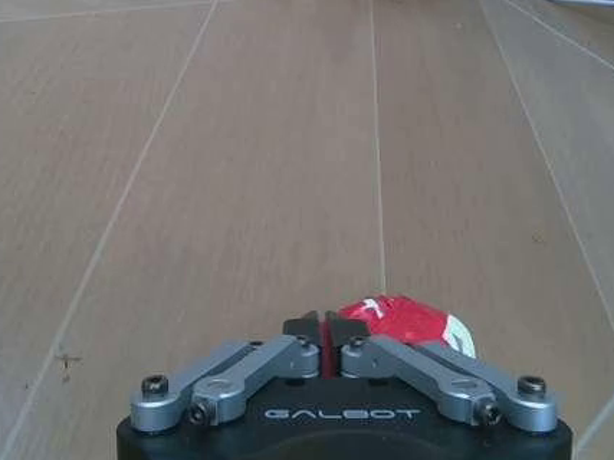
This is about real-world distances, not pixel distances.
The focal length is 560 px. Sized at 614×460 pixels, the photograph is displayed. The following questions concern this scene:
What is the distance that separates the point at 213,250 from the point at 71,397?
9.6 centimetres

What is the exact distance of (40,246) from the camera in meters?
0.253

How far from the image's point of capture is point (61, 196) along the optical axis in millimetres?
277

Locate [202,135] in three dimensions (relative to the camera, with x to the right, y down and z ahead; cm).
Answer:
(-6.4, -5.8, 34.1)

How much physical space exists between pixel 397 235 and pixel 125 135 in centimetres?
16.7

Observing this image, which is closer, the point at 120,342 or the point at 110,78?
the point at 120,342

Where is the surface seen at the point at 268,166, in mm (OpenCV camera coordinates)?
(-24, -39, 338)

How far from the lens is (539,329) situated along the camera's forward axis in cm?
30.8

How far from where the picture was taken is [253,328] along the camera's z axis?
25.7cm

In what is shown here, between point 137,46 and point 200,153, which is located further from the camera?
point 137,46

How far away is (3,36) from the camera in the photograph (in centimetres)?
35.2

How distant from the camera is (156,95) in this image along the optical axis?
356 millimetres

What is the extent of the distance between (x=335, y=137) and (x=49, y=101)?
180 millimetres

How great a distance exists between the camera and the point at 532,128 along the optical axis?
468mm

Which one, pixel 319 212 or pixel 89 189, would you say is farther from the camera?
pixel 319 212

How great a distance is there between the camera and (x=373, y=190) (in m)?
0.350

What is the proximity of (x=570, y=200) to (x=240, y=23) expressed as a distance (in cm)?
29.0

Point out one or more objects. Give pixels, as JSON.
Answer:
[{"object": "red crumpled wrapper", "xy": [410, 322]}]
